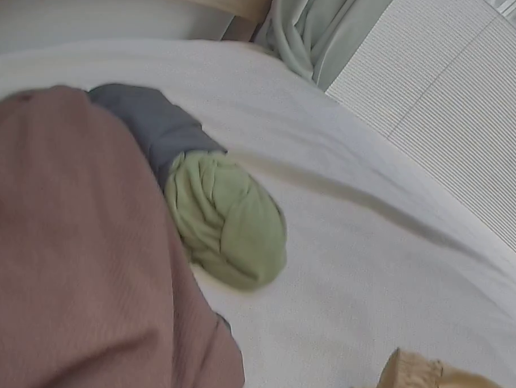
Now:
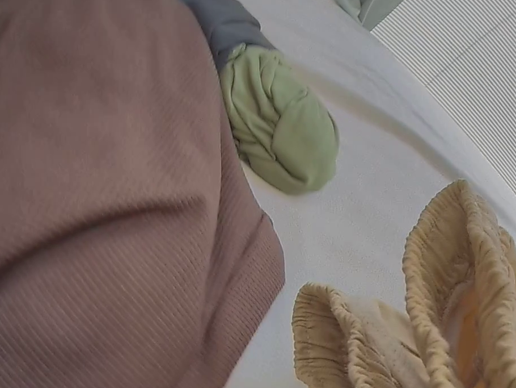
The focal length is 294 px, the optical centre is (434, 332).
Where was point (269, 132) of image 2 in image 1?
[216, 236]
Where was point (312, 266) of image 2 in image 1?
[272, 360]
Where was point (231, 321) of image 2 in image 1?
out of view
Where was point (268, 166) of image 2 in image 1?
[220, 268]
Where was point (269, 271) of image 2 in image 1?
[228, 377]
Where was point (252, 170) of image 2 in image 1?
[207, 272]
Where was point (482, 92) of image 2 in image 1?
[443, 132]
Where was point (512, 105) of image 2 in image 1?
[473, 139]
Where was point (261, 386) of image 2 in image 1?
out of view
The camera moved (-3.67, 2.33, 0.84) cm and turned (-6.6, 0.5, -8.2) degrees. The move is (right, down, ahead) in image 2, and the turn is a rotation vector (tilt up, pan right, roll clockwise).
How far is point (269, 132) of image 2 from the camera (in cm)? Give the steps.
Same point in image 1: (216, 236)
Lens distortion: too large to triangulate
Depth by eye ~ 15.7 cm
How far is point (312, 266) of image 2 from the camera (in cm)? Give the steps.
Same point in image 1: (272, 360)
Lens distortion: too large to triangulate
Depth by eye ~ 17.6 cm
